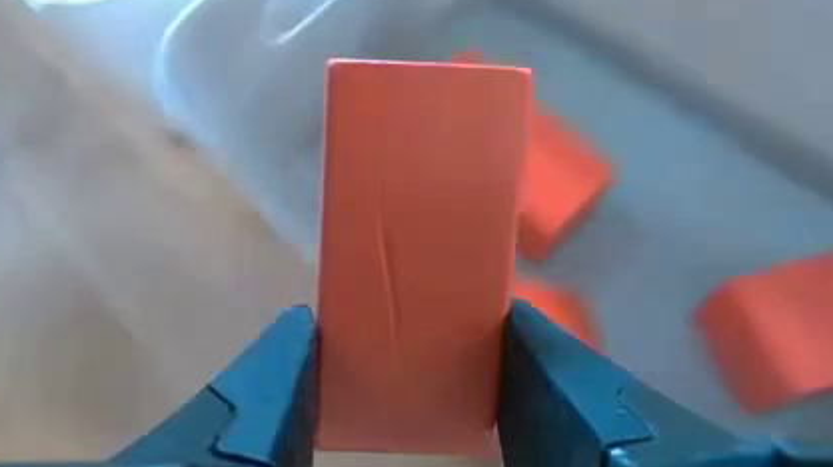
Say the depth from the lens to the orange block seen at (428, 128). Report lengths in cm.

9.2 centimeters

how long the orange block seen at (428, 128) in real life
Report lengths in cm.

5.7 centimeters

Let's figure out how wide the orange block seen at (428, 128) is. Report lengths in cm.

2.8 centimeters

